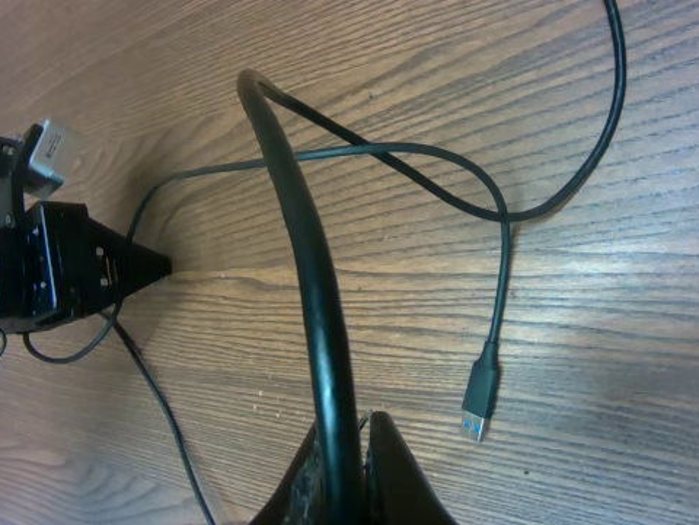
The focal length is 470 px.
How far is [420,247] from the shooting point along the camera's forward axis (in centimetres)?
26.3

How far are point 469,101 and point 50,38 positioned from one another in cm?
49.1

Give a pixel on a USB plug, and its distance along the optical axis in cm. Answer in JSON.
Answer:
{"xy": [481, 395], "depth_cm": 23.8}

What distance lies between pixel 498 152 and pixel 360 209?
8.7 centimetres

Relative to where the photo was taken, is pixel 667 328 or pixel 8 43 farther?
pixel 8 43

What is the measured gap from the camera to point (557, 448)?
21.9cm

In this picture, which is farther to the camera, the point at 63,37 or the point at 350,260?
the point at 63,37

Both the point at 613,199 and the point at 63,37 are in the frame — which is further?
the point at 63,37

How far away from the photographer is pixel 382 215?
27.7 cm

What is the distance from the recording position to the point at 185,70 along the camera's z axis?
0.38 meters

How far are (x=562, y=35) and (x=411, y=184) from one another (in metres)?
0.10

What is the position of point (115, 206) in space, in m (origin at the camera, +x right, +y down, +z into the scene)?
(-0.208, -0.050, 0.426)

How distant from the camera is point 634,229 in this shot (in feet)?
0.68

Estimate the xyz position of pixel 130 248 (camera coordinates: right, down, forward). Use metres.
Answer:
(-0.159, -0.010, 0.347)

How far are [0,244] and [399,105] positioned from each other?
24.5cm

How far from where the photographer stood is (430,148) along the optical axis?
263mm

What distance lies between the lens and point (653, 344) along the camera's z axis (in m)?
0.20

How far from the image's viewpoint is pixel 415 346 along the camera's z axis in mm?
261

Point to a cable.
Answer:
(293, 204)
